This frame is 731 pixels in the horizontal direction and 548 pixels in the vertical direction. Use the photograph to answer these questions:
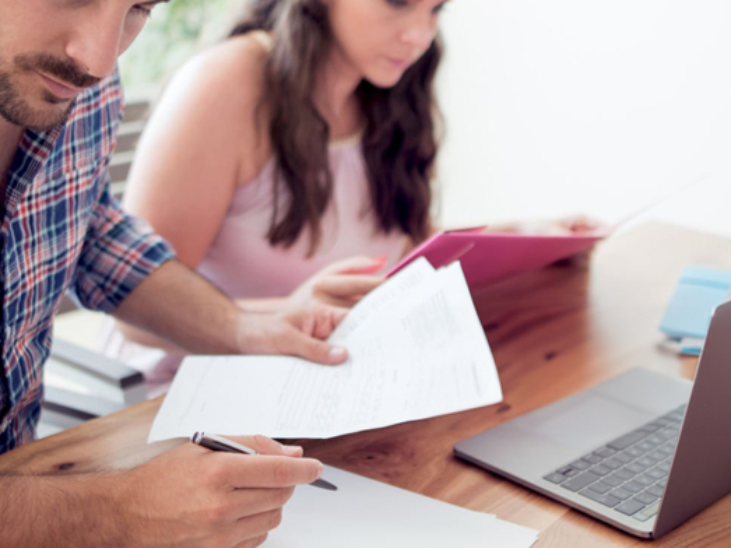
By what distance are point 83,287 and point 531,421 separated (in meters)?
0.56

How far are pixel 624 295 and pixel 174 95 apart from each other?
0.71 meters

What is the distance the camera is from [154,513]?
2.66 ft

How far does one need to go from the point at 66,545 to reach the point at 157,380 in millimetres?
671

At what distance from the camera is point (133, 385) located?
4.50 ft

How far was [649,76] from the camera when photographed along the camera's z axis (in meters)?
3.00

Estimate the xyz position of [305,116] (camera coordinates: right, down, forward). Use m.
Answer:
(-0.09, -0.24, 1.63)

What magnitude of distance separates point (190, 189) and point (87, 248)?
0.90ft

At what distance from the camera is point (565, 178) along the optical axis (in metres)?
3.26

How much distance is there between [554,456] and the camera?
1068mm

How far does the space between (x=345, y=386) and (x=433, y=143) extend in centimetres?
85

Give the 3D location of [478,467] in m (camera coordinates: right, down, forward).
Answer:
(0.11, 0.18, 1.05)

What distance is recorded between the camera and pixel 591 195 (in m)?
3.20

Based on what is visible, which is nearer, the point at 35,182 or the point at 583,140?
the point at 35,182

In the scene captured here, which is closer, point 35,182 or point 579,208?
point 35,182

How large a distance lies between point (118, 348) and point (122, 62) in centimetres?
185

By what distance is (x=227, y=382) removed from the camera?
1.11m

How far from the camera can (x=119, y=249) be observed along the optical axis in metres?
1.30

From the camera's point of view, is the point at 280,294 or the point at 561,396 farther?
the point at 280,294

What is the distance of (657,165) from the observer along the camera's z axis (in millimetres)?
3039

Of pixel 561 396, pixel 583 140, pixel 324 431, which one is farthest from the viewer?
pixel 583 140

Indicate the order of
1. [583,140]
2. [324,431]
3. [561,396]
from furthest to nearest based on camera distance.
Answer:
[583,140] → [561,396] → [324,431]

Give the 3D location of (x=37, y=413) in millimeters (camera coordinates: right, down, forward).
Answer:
(-370, 157, 1200)
